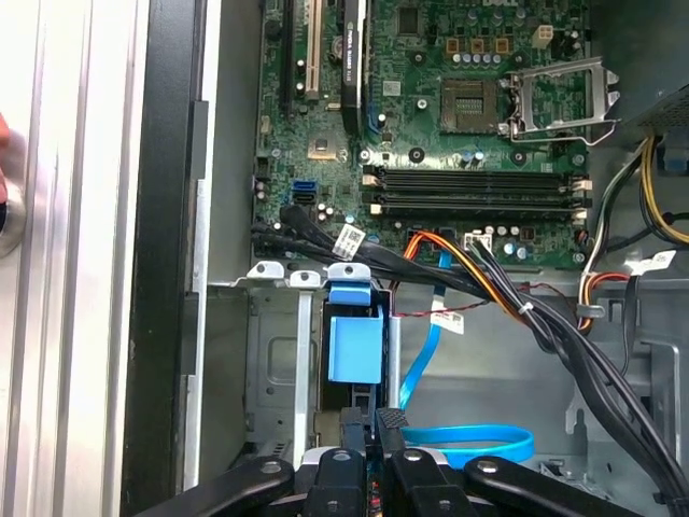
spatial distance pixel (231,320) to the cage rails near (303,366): 12.5 centimeters
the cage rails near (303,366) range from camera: 17.5 centimeters
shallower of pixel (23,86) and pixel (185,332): pixel (185,332)
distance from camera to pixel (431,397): 32.4 centimeters
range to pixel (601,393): 20.5 centimeters
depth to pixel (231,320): 28.7 centimeters
